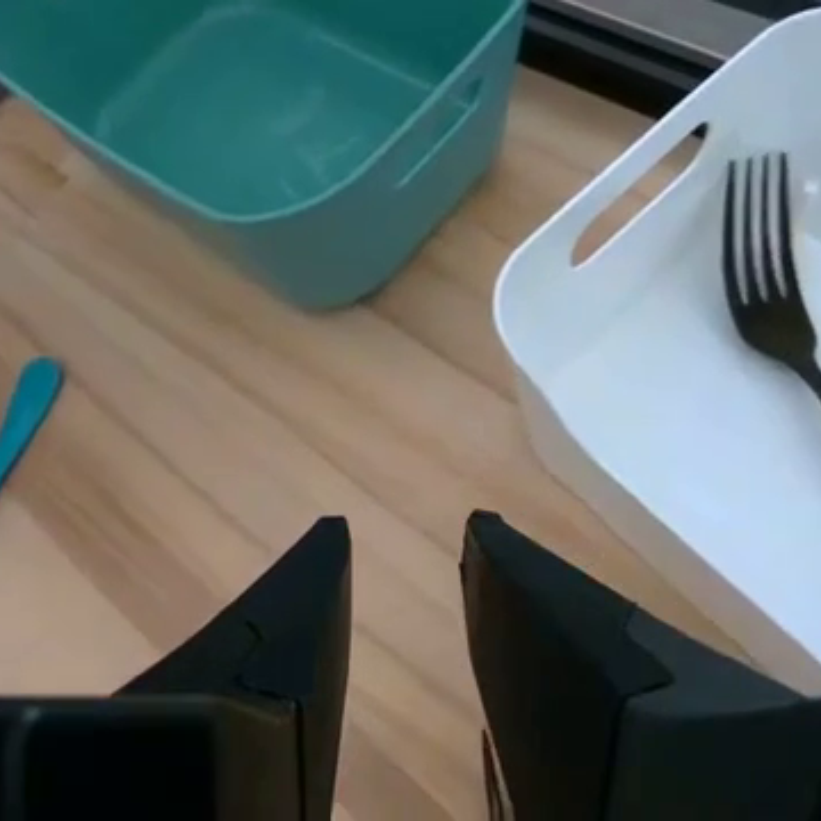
(1) If a divider were set up midway between the teal-blue-handled utensil seen at (x=42, y=377) and the teal-handled fork seen at (x=762, y=283), which compartment would the teal-blue-handled utensil seen at (x=42, y=377) end up in, from the camera's view: left or right?
Solution: left
(2) To put a marker next to the teal-blue-handled utensil seen at (x=42, y=377) on the side nearest the teal-handled fork seen at (x=762, y=283), should it go on the left or right of the teal-blue-handled utensil seen at (x=42, y=377) in the photo?
Solution: right
